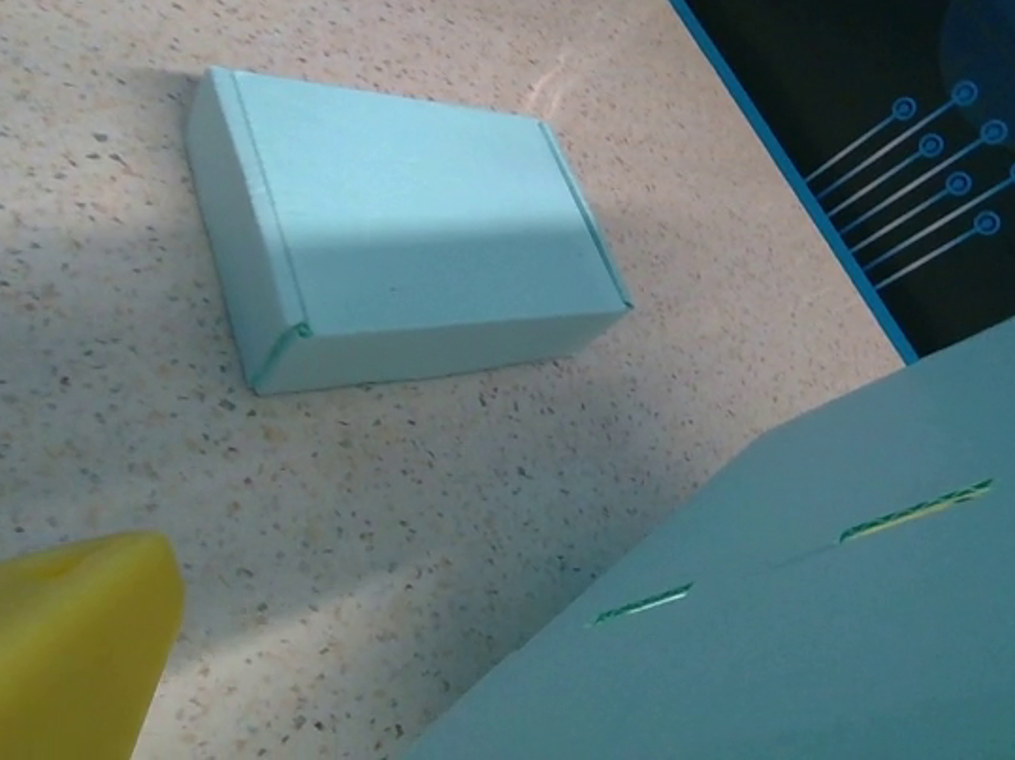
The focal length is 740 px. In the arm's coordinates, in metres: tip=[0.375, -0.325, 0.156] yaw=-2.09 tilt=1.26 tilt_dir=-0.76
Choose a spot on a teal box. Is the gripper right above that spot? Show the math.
Teal box: at (402, 237)
Going straight down, the gripper lands at: (205, 739)
Offset right in the picture ≈ 0.010 m
Offset up in the picture ≈ 0.146 m
Picture right, in the arm's axes = (cos(yaw), sin(yaw)) = (cos(-2.09), sin(-2.09)) = (-0.496, -0.868)
Picture up, in the arm's axes = (-sin(yaw), cos(yaw)) = (0.868, -0.496)
Move = offset right × picture right + offset up × picture up = 0.010 × (-0.496, -0.868) + 0.146 × (0.868, -0.496) = (0.122, -0.081) m
Target = tip + move = (0.375, -0.325) + (0.122, -0.081) = (0.497, -0.406) m
Length of the move = √(0.122² + (-0.081)²) = 0.146 m
Lined up (within 0.02 m)? 0.146 ≥ 0.02, so no
